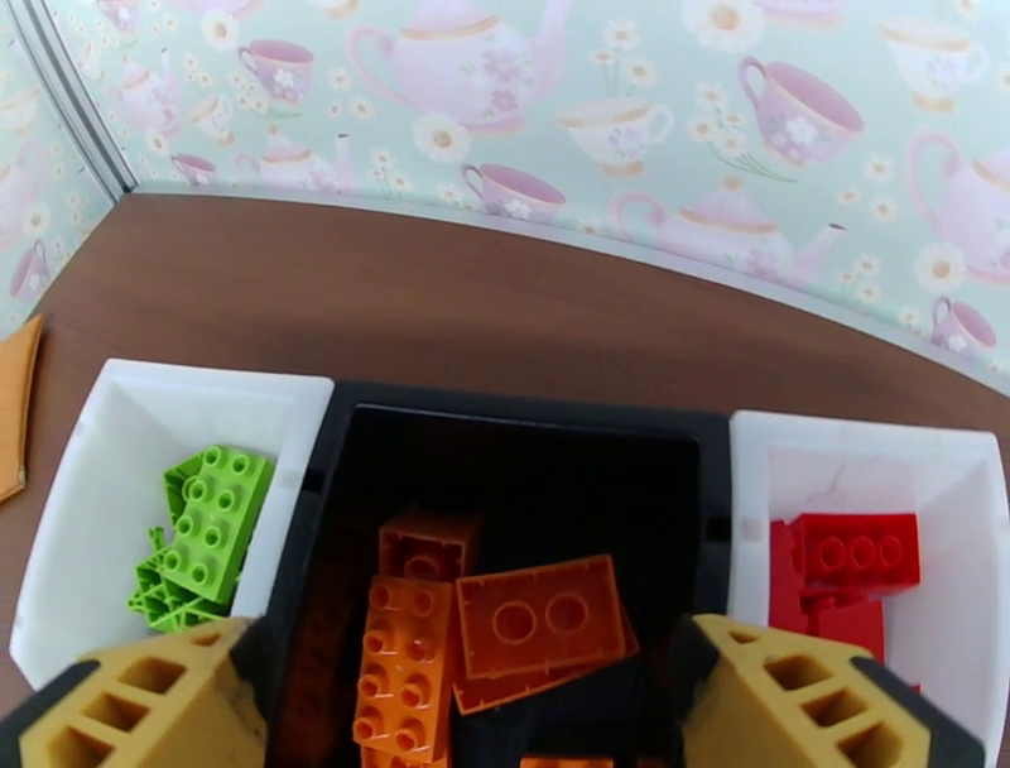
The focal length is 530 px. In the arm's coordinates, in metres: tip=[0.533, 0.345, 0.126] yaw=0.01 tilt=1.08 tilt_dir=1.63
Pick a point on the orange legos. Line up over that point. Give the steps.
Orange legos: at (535, 620)
Spot straight below the gripper: (516, 673)
Gap right in the picture ≈ 0.006 m
Gap up in the picture ≈ 0.018 m
Picture right, in the arm's axes = (cos(yaw), sin(yaw)) = (cos(0.01), sin(0.01)) = (1.000, 0.010)
Picture up, in the arm's axes = (-sin(yaw), cos(yaw)) = (-0.010, 1.000)
Move = gap right × picture right + gap up × picture up = 0.006 × (1.000, 0.010) + 0.018 × (-0.010, 1.000) = (0.006, 0.018) m
Target = tip + move = (0.533, 0.345) + (0.006, 0.018) = (0.539, 0.363) m
Distance to move = √(0.006² + 0.018²) = 0.019 m
Already lined up (within 0.02 m)? 0.019 < 0.02, so yes
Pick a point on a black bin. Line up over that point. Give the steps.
Black bin: at (505, 406)
Spot straight below the gripper: (516, 673)
Gap right in the picture ≈ 0.001 m
Gap up in the picture ≈ 0.070 m
Picture right, in the arm's axes = (cos(yaw), sin(yaw)) = (cos(0.01), sin(0.01)) = (1.000, 0.010)
Picture up, in the arm's axes = (-sin(yaw), cos(yaw)) = (-0.010, 1.000)
Move = gap right × picture right + gap up × picture up = 0.001 × (1.000, 0.010) + 0.070 × (-0.010, 1.000) = (0.000, 0.070) m
Target = tip + move = (0.533, 0.345) + (0.000, 0.070) = (0.533, 0.415) m
Distance to move = √(0.000² + 0.070²) = 0.070 m
Already lined up (within 0.02 m)? 0.070 ≥ 0.02, so no
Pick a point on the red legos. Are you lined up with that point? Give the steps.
Red legos: at (840, 557)
Spot straight below the gripper: (516, 673)
Gap right in the picture ≈ 0.124 m
Gap up in the picture ≈ 0.025 m
Picture right, in the arm's axes = (cos(yaw), sin(yaw)) = (cos(0.01), sin(0.01)) = (1.000, 0.010)
Picture up, in the arm's axes = (-sin(yaw), cos(yaw)) = (-0.010, 1.000)
Move = gap right × picture right + gap up × picture up = 0.124 × (1.000, 0.010) + 0.025 × (-0.010, 1.000) = (0.124, 0.026) m
Target = tip + move = (0.533, 0.345) + (0.124, 0.026) = (0.657, 0.371) m
Distance to move = √(0.124² + 0.026²) = 0.127 m
Lined up (within 0.02 m)? 0.127 ≥ 0.02, so no
